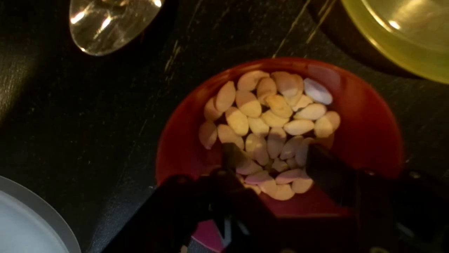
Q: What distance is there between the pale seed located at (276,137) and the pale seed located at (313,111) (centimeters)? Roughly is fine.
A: Approx. 3 cm
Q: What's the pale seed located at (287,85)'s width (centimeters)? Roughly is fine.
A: Approx. 1 cm
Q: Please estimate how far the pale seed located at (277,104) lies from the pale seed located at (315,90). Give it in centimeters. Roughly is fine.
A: Approx. 2 cm
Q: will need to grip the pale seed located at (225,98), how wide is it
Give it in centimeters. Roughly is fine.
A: Approx. 1 cm
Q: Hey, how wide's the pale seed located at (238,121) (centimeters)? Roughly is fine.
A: Approx. 1 cm
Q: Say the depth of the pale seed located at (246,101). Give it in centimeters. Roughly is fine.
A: Approx. 15 cm
